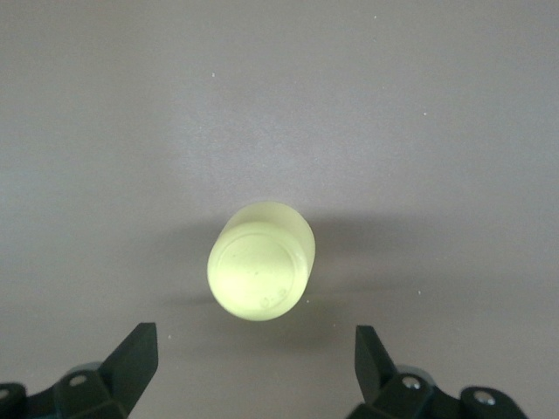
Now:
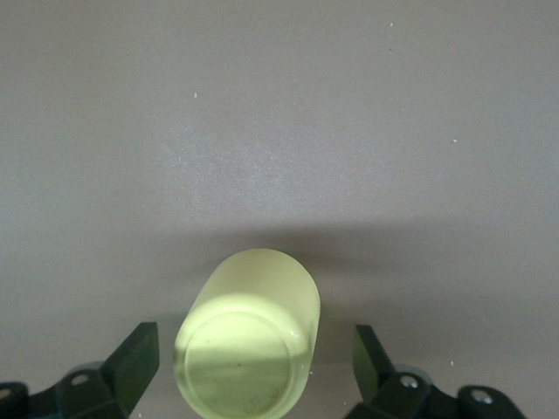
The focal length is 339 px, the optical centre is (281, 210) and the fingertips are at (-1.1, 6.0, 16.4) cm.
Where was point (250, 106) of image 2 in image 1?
[258, 84]
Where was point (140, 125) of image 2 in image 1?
[167, 99]
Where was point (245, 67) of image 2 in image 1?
[254, 51]
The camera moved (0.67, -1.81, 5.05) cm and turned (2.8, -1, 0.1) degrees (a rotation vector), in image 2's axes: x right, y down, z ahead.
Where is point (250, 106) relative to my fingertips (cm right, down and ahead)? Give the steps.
In image 1: (258, 84)
Lens distortion: small
With the camera's turn undone = (258, 84) rotated by (-2.8, 1, -0.1) degrees = (264, 103)
Shift in x = 264 - 250 = 14 px
Pixels from centre = 264 - 281 = -17 px
Depth = (focal length · move right - pixels from centre · move ahead) / shift = (339 · 0.67 - (-17) · 5.05) / 14 = (227.13 - (-85.85)) / 14 = 312.98 / 14 = 22.4 cm
Right of the camera = (x - centre x) · depth / focal length = (250 - 281) · 22.4 / 339 = -2.0 cm
Down from the camera = (y - centre y) · depth / focal length = (106 - 210) · 22.4 / 339 = -6.9 cm
From the fingertips = (right, down, depth) - fingertips = (-2.0, -6.9, 22.4) - (-1.1, 6.0, 16.4) = (-0.9, -12.9, 6.0) cm
Would the fingertips close on that exact spot? no
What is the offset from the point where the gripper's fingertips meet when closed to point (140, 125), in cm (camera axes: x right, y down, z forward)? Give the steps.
In image 1: (167, 99)
Lens distortion: small
With the camera's turn undone = (167, 99) rotated by (-2.8, 1, -0.1) degrees = (175, 118)
Shift in x = 175 - 140 = 35 px
Pixels from centre = 175 - 281 = -106 px
Depth = (focal length · move right - pixels from centre · move ahead) / shift = (339 · 0.67 - (-106) · 5.05) / 35 = (227.13 - (-535.3)) / 35 = 762.43 / 35 = 21.8 cm
Right of the camera ≈ -9.2 cm
Down from the camera ≈ -5.6 cm
From the fingertips = (right, down, depth) - fingertips = (-9.2, -5.6, 21.8) - (-1.1, 6.0, 16.4) = (-8.1, -11.6, 5.4) cm
Would the fingertips close on that exact spot? no
